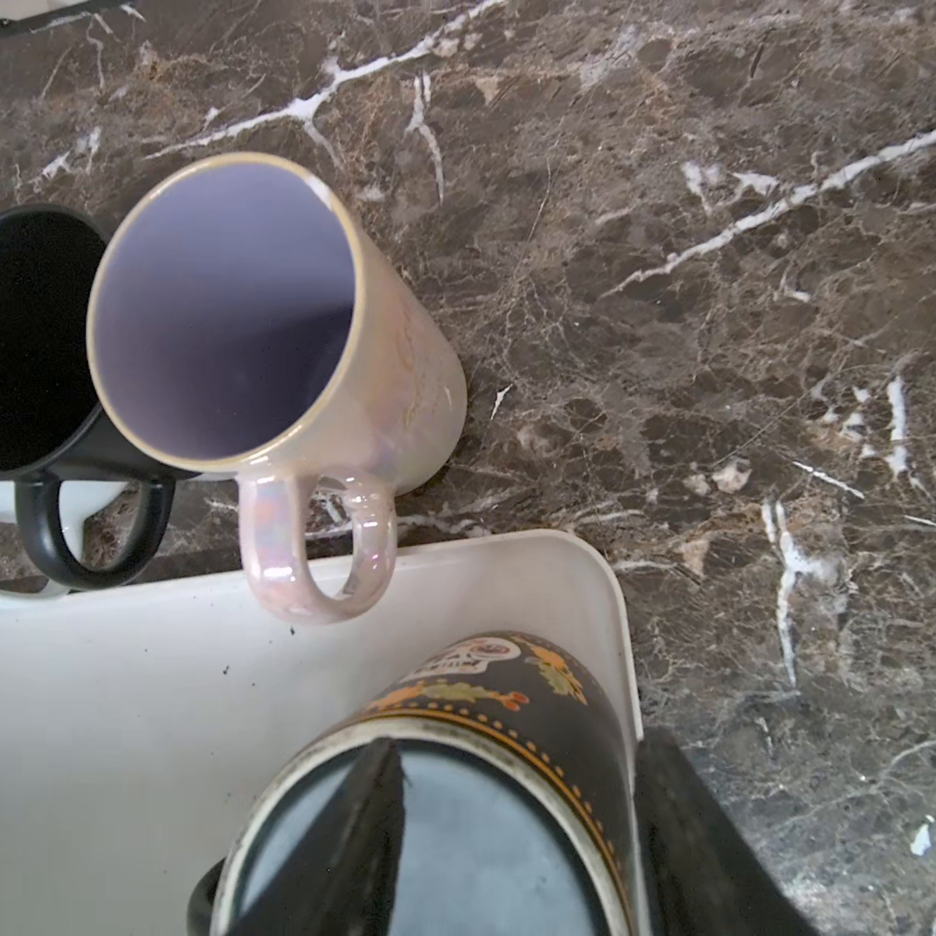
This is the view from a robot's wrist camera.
**If you cropped inward from the right edge of this photo, which would be cut off first, the handle at (274, 495) or the black mug at (8, 414)?**
the handle

**Hauling the handle at (274, 495) over to the black mug at (8, 414), which side of the handle at (274, 495) is the trailing side, left or right?**
right

